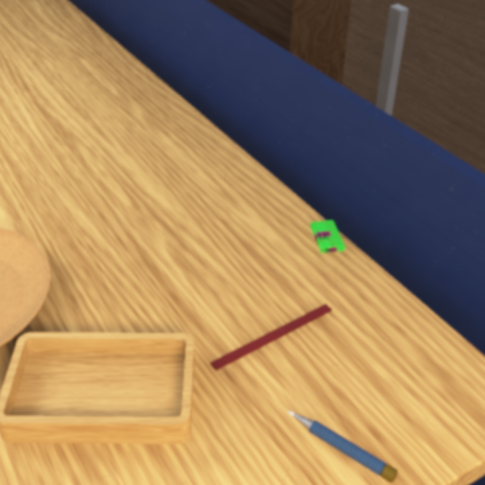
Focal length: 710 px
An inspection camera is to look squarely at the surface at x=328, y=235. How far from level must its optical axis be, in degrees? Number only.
90
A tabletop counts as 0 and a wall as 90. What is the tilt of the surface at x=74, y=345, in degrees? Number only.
87
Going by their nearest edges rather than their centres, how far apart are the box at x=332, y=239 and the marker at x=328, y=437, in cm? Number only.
24
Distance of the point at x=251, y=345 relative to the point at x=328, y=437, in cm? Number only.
13
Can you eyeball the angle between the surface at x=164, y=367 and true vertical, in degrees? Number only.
90
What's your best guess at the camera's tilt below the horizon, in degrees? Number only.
39
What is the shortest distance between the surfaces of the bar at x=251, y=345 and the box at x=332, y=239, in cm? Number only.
9
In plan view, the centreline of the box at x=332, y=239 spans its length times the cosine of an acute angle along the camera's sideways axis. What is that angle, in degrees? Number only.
80
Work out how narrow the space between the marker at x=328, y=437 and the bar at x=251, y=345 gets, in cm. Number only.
8
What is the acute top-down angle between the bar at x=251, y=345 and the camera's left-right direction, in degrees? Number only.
35
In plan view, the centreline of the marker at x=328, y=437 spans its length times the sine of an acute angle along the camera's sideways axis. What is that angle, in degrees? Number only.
54
